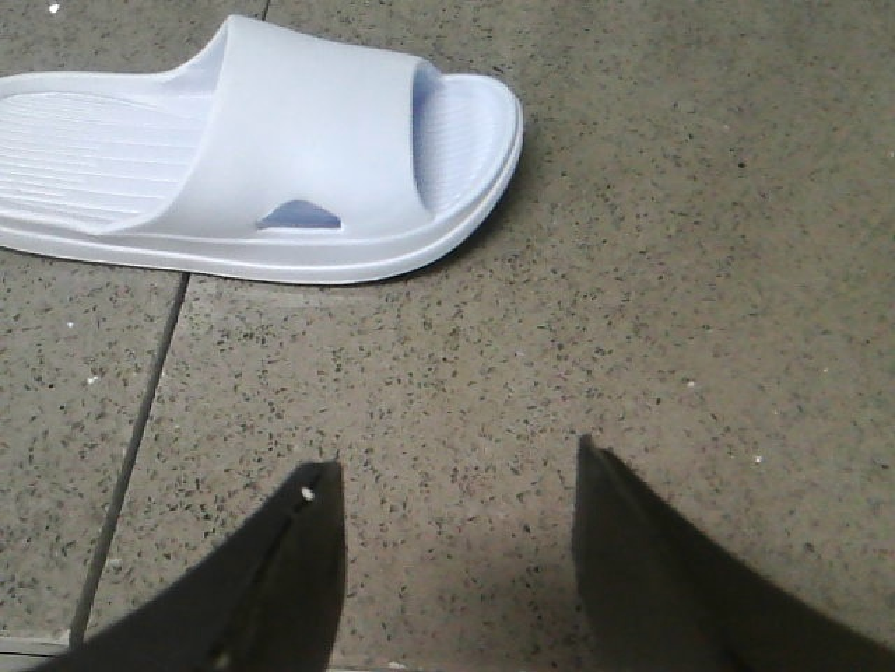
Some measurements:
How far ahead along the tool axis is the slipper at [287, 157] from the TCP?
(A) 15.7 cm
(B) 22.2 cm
A
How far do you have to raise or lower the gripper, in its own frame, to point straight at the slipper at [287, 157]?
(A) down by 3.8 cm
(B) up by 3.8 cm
B
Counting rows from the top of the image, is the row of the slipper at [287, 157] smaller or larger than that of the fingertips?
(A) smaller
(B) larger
A
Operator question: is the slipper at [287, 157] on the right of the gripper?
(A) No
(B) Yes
A
